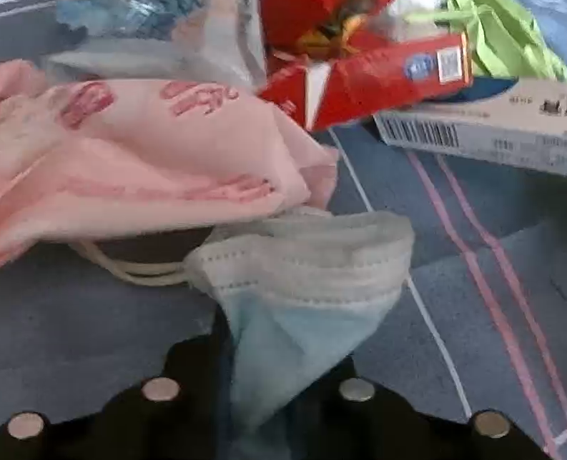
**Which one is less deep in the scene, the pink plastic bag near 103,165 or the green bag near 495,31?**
the pink plastic bag

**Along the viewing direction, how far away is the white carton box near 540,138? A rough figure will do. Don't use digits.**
fourteen centimetres

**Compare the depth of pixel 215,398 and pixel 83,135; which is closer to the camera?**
pixel 215,398

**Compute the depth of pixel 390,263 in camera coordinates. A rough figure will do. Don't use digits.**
nine centimetres

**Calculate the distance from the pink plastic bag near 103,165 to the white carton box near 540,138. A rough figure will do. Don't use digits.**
fourteen centimetres

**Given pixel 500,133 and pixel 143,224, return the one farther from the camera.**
pixel 500,133

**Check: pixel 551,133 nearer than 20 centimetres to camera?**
yes

